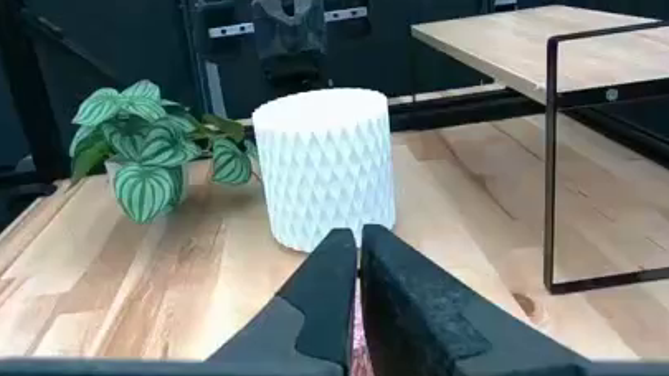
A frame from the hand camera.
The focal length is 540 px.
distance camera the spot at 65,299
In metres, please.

around 0.454m

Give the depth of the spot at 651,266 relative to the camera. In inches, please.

around 16.1in

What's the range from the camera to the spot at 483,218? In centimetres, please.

around 50.5cm

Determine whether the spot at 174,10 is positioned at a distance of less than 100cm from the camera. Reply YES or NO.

NO

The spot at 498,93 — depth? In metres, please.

around 0.836m

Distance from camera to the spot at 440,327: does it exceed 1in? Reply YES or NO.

YES

